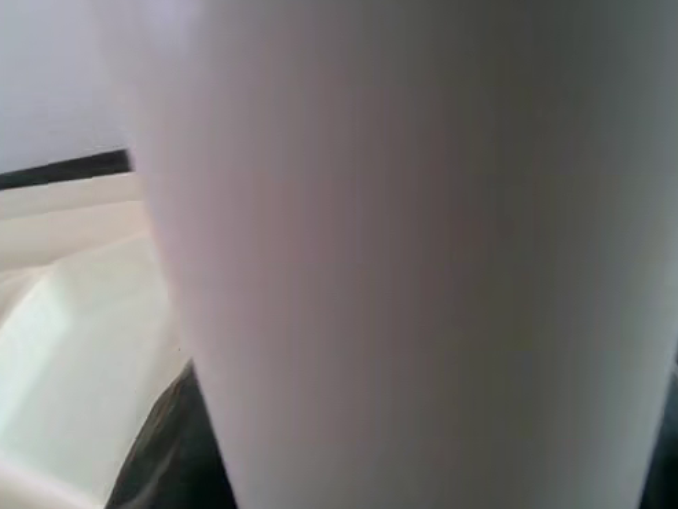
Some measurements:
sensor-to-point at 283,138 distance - 0.046 metres
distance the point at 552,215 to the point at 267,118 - 0.026 metres
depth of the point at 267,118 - 0.046 metres
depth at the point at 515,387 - 0.055 metres
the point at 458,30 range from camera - 0.041 metres
